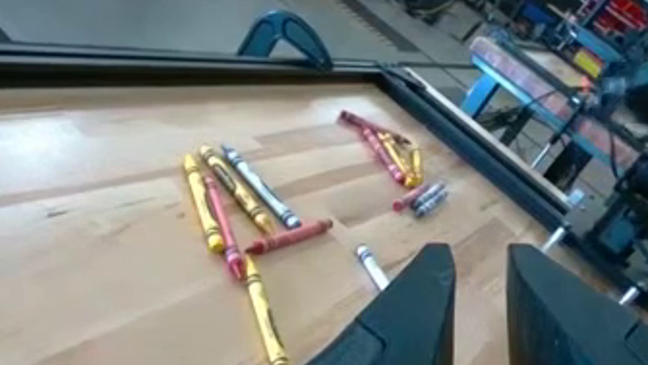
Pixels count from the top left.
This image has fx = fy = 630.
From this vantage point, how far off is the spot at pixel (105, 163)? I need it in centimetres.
about 40.9 centimeters
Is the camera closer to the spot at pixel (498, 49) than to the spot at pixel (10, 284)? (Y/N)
N
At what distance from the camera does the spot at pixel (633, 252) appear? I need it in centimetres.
about 69.7 centimeters
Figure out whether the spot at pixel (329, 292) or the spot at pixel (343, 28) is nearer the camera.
the spot at pixel (329, 292)
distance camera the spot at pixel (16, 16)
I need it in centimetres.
about 228.7 centimeters
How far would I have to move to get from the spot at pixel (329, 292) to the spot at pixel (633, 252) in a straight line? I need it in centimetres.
about 45.7 centimeters
